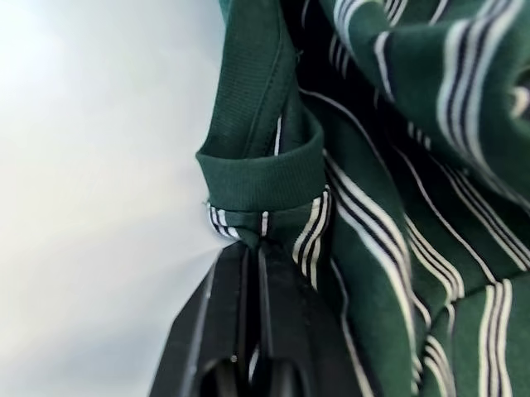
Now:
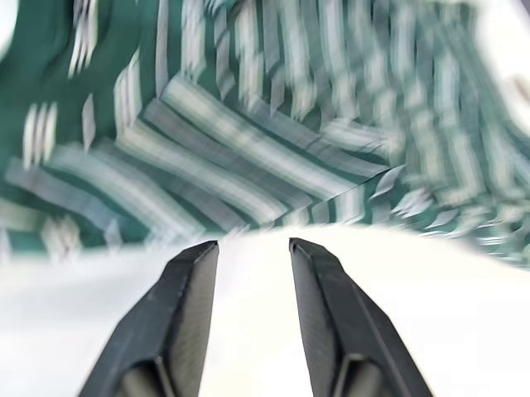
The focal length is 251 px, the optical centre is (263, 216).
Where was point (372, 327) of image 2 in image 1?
on the gripper
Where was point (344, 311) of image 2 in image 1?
on the gripper
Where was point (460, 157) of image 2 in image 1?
out of view
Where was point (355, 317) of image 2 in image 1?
on the gripper
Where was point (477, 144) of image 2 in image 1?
out of view
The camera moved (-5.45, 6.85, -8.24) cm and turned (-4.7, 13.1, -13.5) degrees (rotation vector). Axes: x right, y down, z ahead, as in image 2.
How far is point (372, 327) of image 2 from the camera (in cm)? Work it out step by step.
Same point in image 1: it moves with the camera, so can't triangulate
Depth by eye ≈ 5.9 cm
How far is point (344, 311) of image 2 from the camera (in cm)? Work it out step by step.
Same point in image 1: it moves with the camera, so can't triangulate
Depth by eye ≈ 6.0 cm
